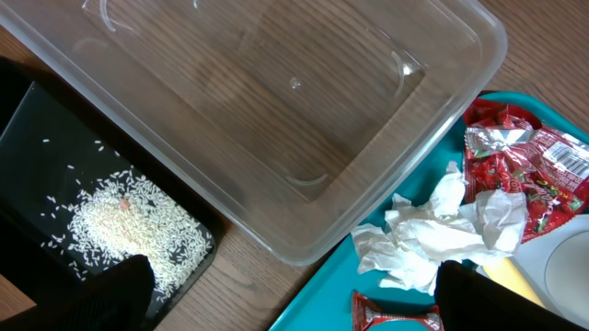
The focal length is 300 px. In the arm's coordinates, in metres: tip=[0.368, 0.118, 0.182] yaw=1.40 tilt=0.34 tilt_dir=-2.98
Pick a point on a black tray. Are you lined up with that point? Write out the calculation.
Black tray: pixel (38, 177)
Going straight down, the gripper lands at: (317, 175)
Offset right in the image ≈ -0.296 m
Offset up in the image ≈ -0.012 m
Image right, in the arm's axes = (cos(yaw), sin(yaw)) = (cos(1.40), sin(1.40)) = (0.170, 0.985)
Image up, in the arm's axes = (-sin(yaw), cos(yaw)) = (-0.985, 0.170)
Move = offset right × image right + offset up × image up = -0.296 × (0.170, 0.985) + (-0.012) × (-0.985, 0.170) = (-0.039, -0.294) m
New position = tip + move = (0.368, 0.118) + (-0.039, -0.294) = (0.329, -0.176) m
Length of the move = √((-0.039)² + (-0.294)²) = 0.297 m
Lined up (within 0.02 m)? 0.297 ≥ 0.02, so no
